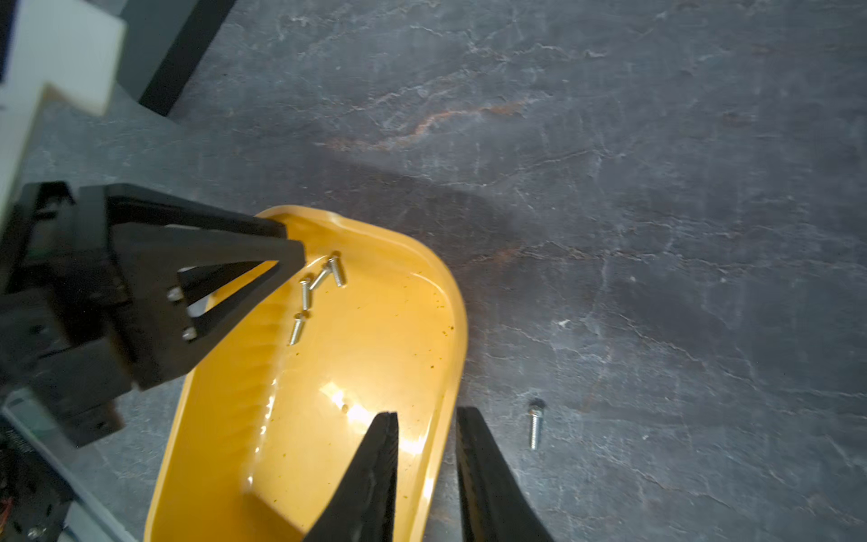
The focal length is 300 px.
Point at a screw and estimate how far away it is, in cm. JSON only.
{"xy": [302, 315], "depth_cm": 24.4}
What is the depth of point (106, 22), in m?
0.096
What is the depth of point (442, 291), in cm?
21.5
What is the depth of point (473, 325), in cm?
20.9
